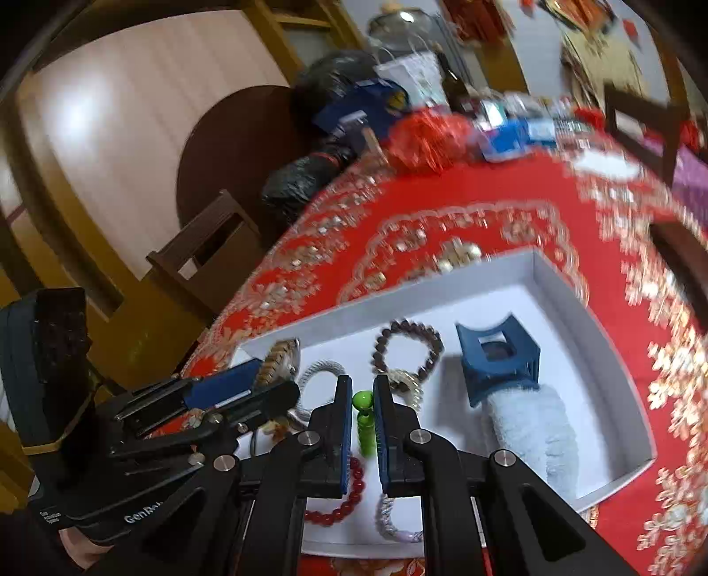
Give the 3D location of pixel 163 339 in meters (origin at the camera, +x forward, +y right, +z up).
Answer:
(0.697, -0.604, -0.076)

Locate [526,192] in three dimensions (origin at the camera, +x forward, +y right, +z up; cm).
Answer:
(33.5, 26.6, 19.1)

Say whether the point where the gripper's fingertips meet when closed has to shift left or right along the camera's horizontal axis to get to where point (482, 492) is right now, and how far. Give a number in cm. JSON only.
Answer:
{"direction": "right", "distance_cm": 3.7}

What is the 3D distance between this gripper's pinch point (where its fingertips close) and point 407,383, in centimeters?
8.2

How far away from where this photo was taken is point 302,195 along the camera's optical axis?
2.644 ft

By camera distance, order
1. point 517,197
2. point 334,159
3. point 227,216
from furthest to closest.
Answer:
point 334,159 → point 227,216 → point 517,197

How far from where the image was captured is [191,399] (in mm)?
144

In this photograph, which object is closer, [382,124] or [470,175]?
[470,175]

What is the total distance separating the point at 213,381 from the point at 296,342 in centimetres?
6.0

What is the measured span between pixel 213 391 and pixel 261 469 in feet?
0.34

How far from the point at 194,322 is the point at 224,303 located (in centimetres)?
12.0

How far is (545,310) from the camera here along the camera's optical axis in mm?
199

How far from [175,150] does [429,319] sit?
1.15 meters

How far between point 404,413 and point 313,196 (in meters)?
0.87

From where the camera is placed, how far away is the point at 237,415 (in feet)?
0.38

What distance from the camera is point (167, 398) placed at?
135 mm

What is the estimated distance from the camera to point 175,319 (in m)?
0.72

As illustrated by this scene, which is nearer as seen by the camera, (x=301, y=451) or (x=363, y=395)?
(x=301, y=451)

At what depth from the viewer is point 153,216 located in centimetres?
76.6

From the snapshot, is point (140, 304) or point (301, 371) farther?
point (140, 304)

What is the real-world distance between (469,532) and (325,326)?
0.819 feet

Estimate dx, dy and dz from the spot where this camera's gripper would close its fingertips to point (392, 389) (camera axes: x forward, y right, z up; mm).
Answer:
(86, 29, -24)

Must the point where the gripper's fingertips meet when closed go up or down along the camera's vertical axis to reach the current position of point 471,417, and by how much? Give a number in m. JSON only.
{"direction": "down", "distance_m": 0.036}

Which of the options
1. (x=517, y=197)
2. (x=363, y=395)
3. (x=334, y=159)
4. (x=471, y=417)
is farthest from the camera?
(x=334, y=159)

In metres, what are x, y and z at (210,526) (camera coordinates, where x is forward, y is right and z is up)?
(0.042, -0.033, -0.049)

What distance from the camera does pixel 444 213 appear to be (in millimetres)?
381

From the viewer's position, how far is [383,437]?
0.08 meters
